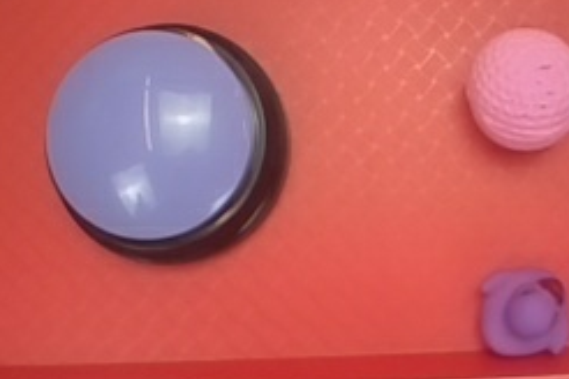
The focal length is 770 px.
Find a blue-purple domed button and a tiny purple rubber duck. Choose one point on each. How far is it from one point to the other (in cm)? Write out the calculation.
Blue-purple domed button: at (160, 139), depth ≈ 25.9 cm
Tiny purple rubber duck: at (523, 310), depth ≈ 27.3 cm
Gap across the image ≈ 13.9 cm
Depth gap = 27.3 − 25.9 = 1.4 cm
Straight-line distance = √(gap across the image² + depth gap²) = √(13.9² + 1.4²) = 14.0 cm
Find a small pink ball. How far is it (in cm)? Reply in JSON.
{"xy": [528, 91], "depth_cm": 26.7}
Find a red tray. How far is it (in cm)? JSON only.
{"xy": [392, 359], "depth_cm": 28.3}
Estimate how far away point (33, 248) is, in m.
0.29
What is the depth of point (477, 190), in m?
0.29
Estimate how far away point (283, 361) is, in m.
0.28
